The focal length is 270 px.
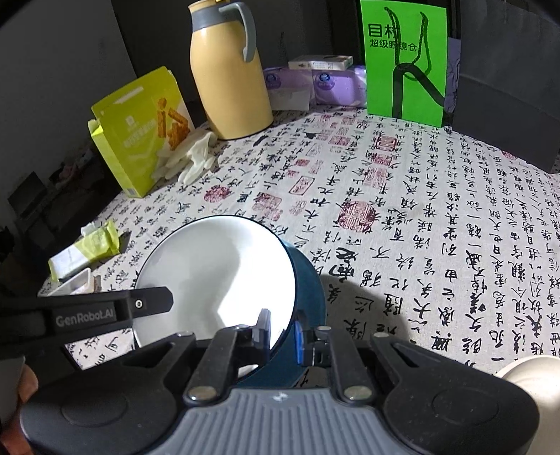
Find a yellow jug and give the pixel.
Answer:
[227,74]

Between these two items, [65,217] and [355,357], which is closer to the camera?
[355,357]

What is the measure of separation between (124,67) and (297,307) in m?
2.91

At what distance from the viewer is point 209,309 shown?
179 millimetres

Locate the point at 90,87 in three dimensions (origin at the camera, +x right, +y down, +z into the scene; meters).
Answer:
(-1.712, -1.336, 1.697)

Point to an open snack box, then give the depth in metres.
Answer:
(138,131), 0.416 metres

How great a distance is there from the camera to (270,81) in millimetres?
606

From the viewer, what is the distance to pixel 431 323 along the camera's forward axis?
210mm

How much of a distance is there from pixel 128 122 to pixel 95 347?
36.8cm

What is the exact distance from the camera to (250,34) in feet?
1.25

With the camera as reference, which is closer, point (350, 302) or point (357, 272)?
point (350, 302)

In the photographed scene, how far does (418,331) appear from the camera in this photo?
20.8 centimetres

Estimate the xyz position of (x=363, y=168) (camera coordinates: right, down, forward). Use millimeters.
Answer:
(130, -93, 394)

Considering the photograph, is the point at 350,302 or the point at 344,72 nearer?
the point at 350,302

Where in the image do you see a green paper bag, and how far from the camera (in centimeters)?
(404, 60), 41.8 centimeters

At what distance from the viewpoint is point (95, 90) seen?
69.24 inches

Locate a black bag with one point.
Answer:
(508,85)

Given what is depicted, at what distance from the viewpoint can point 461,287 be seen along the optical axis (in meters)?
0.23

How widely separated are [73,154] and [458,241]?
2.43 metres

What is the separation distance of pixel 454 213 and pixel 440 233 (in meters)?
0.05

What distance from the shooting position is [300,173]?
407 millimetres
